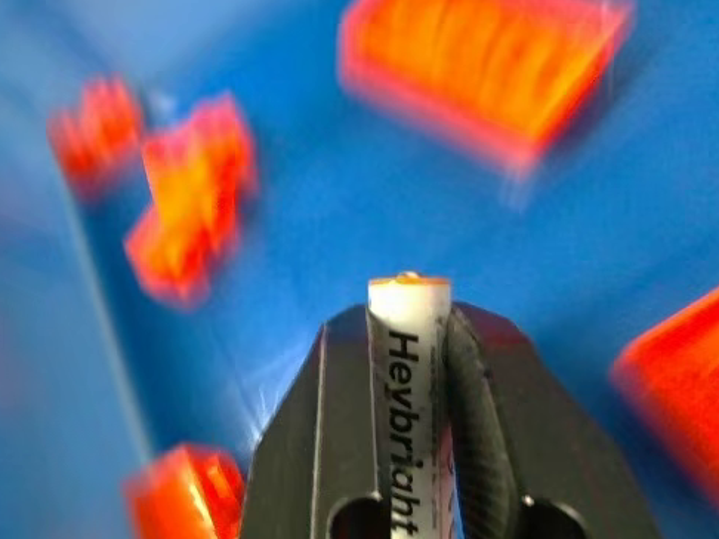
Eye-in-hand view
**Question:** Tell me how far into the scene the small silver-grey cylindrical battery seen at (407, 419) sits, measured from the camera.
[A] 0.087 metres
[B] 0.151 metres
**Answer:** A

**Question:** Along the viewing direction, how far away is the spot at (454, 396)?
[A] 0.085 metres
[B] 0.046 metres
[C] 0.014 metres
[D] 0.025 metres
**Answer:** A

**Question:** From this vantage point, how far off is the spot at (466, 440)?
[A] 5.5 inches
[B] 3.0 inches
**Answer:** B

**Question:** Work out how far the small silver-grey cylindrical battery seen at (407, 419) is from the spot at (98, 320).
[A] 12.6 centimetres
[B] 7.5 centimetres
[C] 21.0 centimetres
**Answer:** A

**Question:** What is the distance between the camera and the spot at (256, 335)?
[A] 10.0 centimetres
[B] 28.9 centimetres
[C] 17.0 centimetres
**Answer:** C

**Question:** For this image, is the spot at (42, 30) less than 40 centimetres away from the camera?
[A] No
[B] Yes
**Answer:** B

